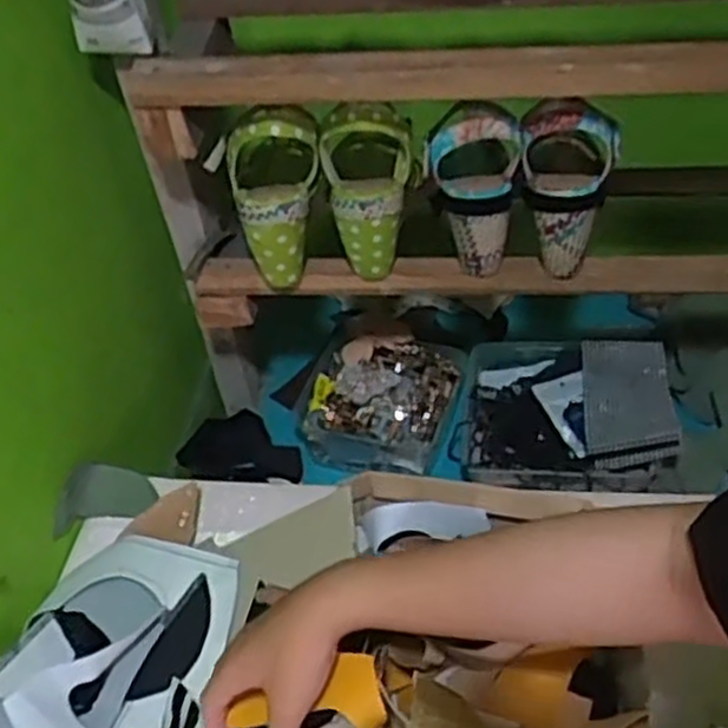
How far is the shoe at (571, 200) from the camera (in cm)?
74.8
